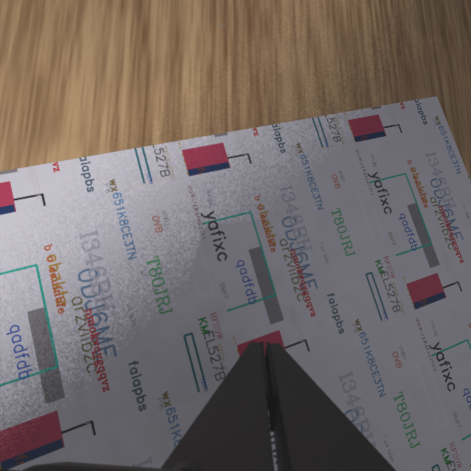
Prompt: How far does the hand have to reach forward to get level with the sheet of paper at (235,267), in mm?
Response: About 22 millimeters

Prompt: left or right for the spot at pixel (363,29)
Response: Right

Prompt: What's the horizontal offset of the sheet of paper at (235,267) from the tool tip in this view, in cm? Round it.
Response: Left by 1 centimeter

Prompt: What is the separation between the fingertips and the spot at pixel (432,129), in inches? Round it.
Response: About 6 inches

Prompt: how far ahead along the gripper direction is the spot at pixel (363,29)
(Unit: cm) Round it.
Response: About 8 centimeters

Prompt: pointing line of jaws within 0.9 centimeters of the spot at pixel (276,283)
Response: No

